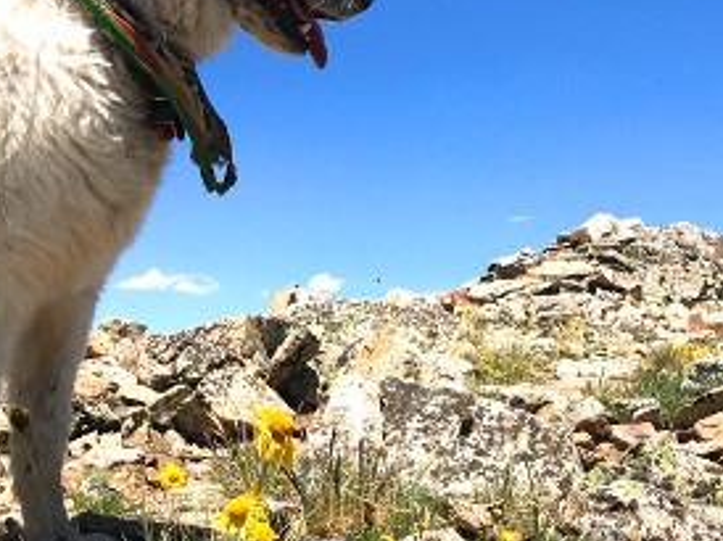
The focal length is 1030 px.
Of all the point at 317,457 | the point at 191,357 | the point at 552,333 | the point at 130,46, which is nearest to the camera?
the point at 130,46

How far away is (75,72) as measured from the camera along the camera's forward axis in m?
3.66

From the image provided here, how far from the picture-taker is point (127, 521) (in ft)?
15.2

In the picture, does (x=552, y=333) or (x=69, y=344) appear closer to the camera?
(x=69, y=344)

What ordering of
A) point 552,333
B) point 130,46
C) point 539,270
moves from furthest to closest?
point 539,270
point 552,333
point 130,46

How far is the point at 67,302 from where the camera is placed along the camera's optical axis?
14.0 ft

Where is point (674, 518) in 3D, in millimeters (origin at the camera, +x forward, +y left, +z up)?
(4205, -1323, -1051)

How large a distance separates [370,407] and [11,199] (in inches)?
98.4

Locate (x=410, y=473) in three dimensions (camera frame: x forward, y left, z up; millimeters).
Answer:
(5040, -246, -1006)

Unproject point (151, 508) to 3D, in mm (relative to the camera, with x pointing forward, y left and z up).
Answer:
(5493, 1092, -1254)

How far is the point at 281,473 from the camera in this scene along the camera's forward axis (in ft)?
15.9

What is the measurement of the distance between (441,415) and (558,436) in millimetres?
652

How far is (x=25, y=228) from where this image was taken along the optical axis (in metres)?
3.61

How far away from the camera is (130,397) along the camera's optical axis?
311 inches

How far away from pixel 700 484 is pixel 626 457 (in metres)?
0.68

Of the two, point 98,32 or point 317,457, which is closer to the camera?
point 98,32

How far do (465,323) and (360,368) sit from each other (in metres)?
3.73

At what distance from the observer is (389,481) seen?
4773 mm

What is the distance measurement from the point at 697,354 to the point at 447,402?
479 cm

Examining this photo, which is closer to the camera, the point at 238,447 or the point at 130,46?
the point at 130,46

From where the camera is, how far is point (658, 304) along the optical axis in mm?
14589

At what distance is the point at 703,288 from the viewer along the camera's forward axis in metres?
15.8

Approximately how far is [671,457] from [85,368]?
16.8ft
